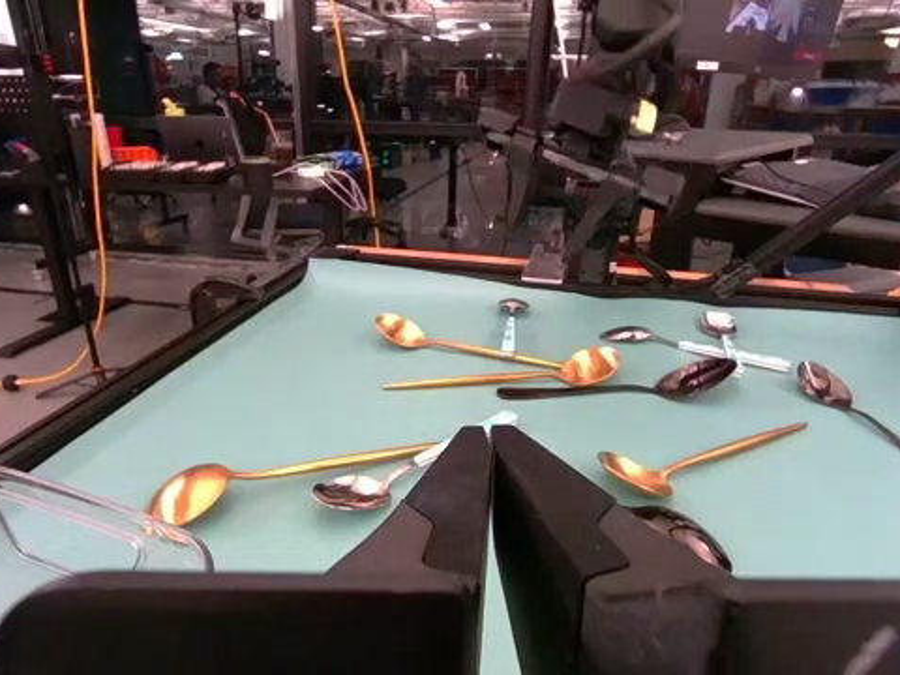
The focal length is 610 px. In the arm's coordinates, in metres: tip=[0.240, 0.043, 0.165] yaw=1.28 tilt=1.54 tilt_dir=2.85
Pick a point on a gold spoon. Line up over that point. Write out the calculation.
Gold spoon: pixel (649, 480)
Spot straight below the gripper: below the image
Gap right in the image: about 0.131 m
Gap up in the image: about 0.222 m
Image right, in the arm's axes = (cos(yaw), sin(yaw)) = (cos(1.28), sin(1.28)) = (0.287, 0.958)
Image up, in the arm's axes = (-sin(yaw), cos(yaw)) = (-0.958, 0.287)
Move = gap right * image right + gap up * image up = 0.131 * (0.287, 0.958) + 0.222 * (-0.958, 0.287) = (-0.175, 0.189) m
Target = tip + move = (0.240, 0.043) + (-0.175, 0.189) = (0.065, 0.232) m
Distance to move = sqrt((-0.175)^2 + 0.189^2) = 0.258 m
Lined up before moving (within 0.02 m)? 0.258 >= 0.02, so no
